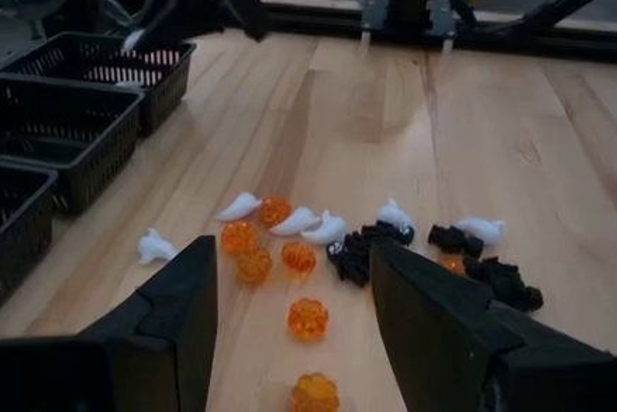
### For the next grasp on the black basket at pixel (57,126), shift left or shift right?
left

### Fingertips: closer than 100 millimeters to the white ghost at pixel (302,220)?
no

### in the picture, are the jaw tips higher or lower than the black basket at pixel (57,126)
lower

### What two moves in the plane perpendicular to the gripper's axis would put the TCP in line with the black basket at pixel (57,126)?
left by 205 millimeters, down by 34 millimeters

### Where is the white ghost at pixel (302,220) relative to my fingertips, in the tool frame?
right by 8 millimeters, down by 74 millimeters, forward by 189 millimeters

